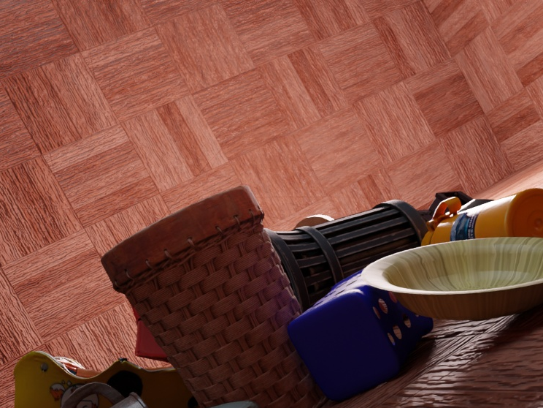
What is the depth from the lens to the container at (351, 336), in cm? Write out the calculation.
Edges: (330, 399), (429, 317)
Physical span parallel to the image plane: about 11.6 cm
Apparent span = sqrt((429 - 330)^2 + (399 - 317)^2) = 129 px
Focal length: about 670 px
Depth = focal length * physical span / apparent span = 670 * 11.6 / 129 = 60.2 cm
